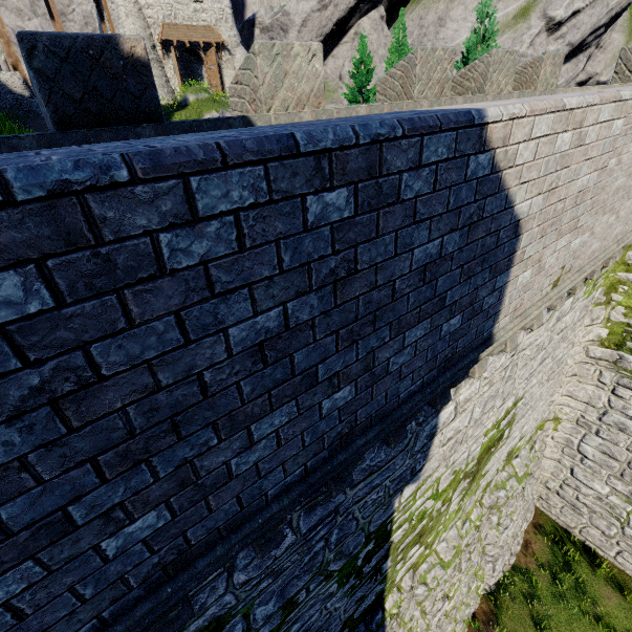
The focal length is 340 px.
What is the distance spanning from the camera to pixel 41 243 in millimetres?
1140

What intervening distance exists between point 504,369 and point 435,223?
18.2 feet

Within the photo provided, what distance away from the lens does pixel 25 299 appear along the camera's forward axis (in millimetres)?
1175

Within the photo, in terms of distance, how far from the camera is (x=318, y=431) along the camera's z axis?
265 cm

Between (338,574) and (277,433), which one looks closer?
(277,433)

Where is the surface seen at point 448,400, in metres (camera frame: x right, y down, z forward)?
(1.96, 1.26, 5.01)

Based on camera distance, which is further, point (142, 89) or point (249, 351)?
point (142, 89)

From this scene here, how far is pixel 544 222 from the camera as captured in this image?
151 inches

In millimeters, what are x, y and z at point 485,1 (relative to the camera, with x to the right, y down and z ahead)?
(6236, -11561, 12142)

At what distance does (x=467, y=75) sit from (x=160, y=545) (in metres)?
11.9

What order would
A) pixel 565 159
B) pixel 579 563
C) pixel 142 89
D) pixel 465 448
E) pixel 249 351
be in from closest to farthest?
pixel 249 351 < pixel 565 159 < pixel 142 89 < pixel 465 448 < pixel 579 563

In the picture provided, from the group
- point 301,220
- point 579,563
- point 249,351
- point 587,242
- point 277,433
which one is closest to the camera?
point 301,220

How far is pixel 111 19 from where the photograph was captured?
28162 mm

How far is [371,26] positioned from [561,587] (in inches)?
1980

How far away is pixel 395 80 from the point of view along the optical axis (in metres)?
7.73

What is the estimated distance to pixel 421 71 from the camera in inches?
288

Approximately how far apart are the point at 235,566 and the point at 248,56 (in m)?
7.07

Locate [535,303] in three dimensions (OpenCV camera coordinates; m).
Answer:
(3.09, -0.18, 4.74)

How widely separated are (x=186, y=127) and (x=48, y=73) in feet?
5.10

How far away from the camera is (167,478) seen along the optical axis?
189 centimetres

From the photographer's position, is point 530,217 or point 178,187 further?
point 530,217

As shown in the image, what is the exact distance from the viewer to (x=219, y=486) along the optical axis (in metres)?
2.19

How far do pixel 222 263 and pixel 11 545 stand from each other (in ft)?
5.11
